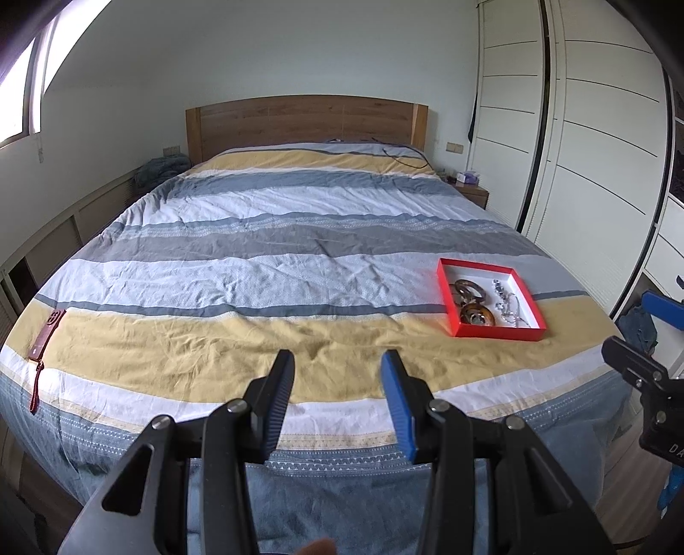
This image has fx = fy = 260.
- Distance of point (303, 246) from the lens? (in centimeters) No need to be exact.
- ~63 centimeters
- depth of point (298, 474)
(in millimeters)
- ~224 millimeters
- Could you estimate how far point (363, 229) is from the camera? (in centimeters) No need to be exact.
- ~72 centimeters
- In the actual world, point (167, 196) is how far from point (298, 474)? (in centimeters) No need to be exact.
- ~130 centimeters
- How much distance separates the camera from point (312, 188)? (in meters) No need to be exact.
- ~1.04 meters
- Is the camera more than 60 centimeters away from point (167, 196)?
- Yes
